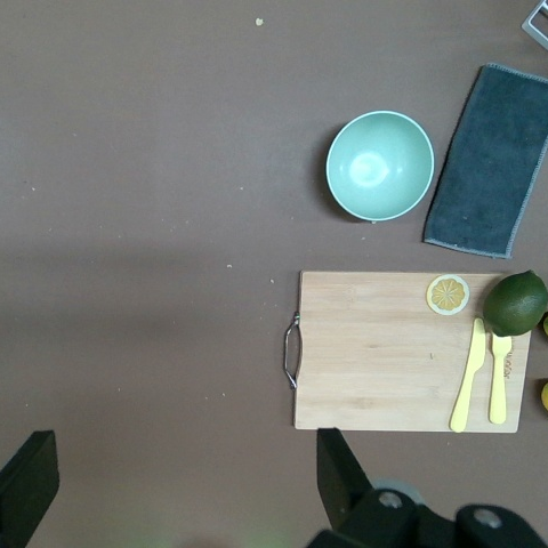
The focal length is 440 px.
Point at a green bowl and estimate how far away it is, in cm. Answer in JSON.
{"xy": [380, 160], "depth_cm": 58.2}
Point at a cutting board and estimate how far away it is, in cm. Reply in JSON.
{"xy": [383, 360], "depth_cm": 62.9}
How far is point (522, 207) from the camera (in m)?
0.60
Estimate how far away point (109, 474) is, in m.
0.68
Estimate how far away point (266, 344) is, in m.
0.64
